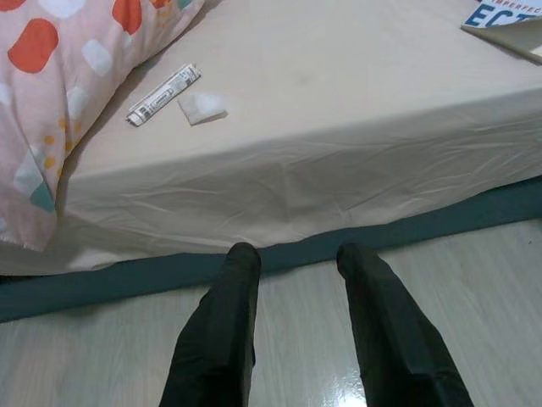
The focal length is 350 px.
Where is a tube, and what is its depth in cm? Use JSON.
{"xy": [163, 94], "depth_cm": 54.4}
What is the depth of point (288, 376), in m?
0.684
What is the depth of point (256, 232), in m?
0.612
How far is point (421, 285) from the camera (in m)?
0.753
